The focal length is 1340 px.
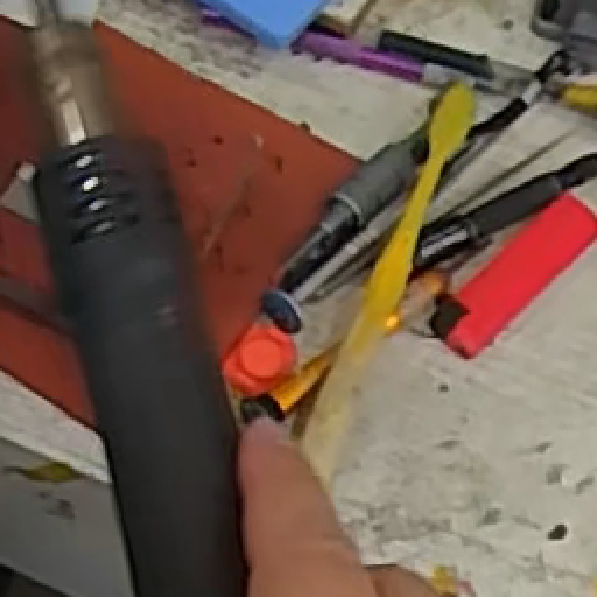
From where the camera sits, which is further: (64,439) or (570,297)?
(570,297)

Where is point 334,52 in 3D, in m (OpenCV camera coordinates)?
(0.015, -0.101, 0.555)

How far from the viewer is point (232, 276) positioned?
1.594 feet

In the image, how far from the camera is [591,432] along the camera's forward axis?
483 millimetres

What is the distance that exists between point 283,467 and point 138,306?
0.052 metres

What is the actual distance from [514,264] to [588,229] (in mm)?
36

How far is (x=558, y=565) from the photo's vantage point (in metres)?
0.456

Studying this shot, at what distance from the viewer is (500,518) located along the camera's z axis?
0.461 metres

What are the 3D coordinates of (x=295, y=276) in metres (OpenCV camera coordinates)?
(-0.001, -0.008, 0.487)

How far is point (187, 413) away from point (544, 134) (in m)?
0.287

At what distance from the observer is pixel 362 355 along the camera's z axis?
465 mm

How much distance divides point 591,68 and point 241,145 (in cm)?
16.3

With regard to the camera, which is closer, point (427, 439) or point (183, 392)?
point (183, 392)

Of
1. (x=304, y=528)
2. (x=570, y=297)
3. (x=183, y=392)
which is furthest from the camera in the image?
(x=570, y=297)

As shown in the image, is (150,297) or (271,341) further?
(271,341)

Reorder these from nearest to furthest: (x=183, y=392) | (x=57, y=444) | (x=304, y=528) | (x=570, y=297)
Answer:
(x=304, y=528)
(x=183, y=392)
(x=57, y=444)
(x=570, y=297)

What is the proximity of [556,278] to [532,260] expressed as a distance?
0.036ft

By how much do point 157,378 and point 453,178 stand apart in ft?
0.823

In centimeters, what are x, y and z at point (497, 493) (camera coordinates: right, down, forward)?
(6.7, 6.6, 46.7)

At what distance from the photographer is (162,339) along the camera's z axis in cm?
30.8

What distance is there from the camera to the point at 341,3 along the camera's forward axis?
55.0 cm

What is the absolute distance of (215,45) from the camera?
552mm
